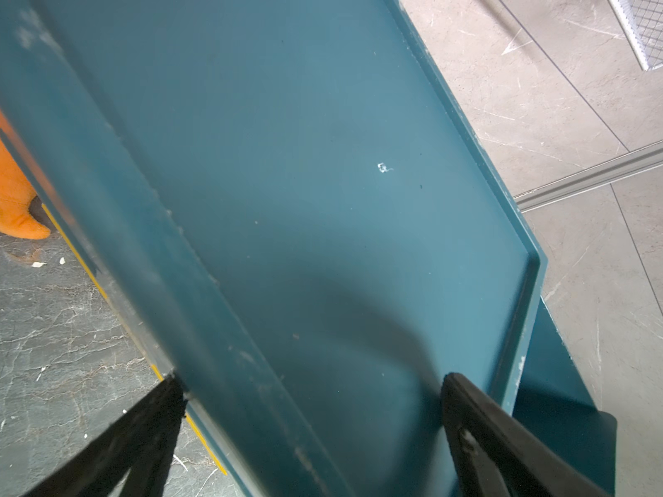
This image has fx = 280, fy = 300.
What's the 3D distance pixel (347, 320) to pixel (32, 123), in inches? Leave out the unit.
3.3
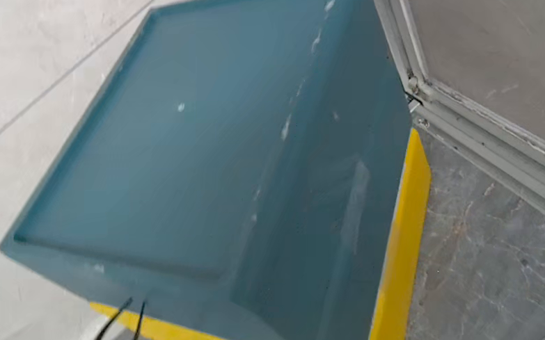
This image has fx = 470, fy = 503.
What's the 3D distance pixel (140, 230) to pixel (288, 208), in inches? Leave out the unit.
3.1
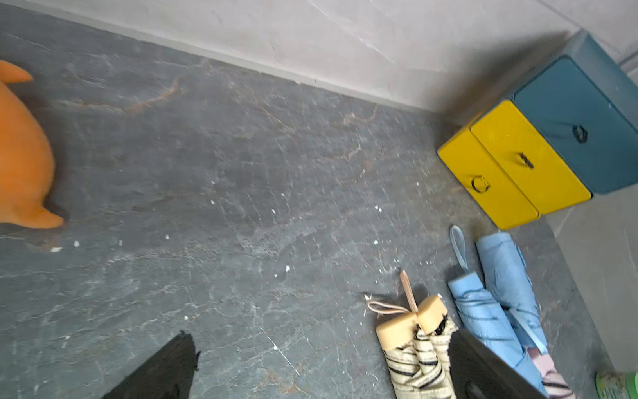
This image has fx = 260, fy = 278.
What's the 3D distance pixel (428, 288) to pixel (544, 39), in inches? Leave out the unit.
19.2
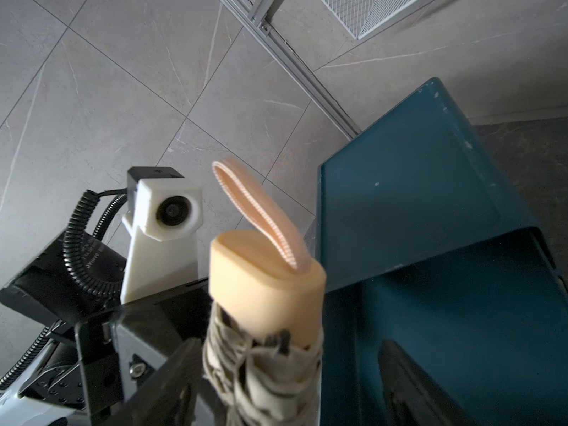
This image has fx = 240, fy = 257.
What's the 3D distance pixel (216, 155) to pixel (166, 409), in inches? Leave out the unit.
24.3
